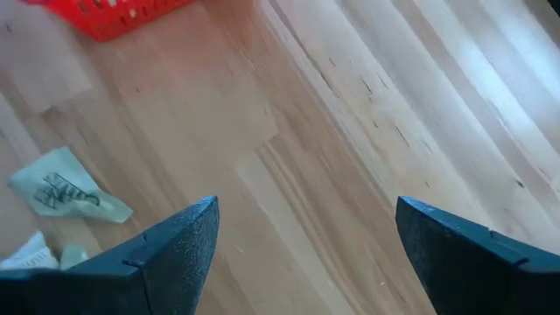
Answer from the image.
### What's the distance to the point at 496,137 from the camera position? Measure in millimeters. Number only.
220

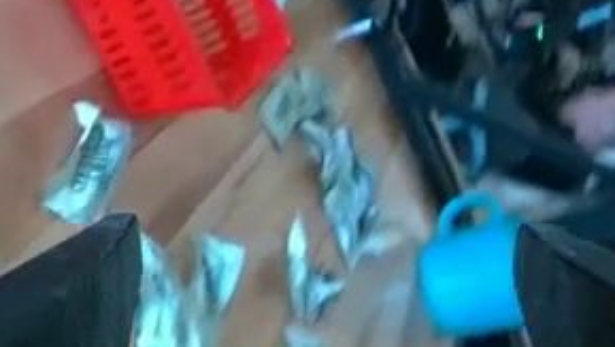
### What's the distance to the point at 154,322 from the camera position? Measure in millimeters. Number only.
297

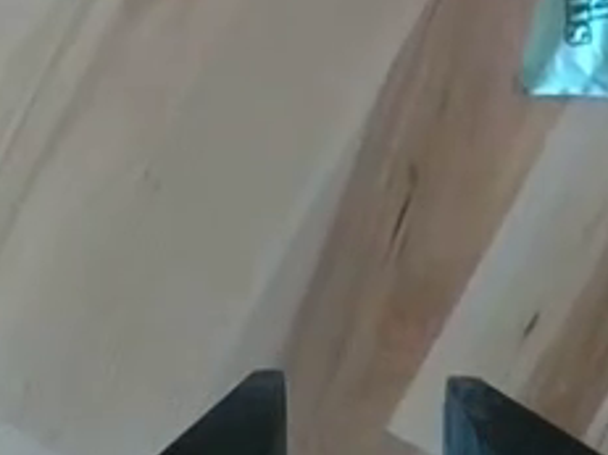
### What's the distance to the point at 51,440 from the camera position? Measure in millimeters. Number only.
219

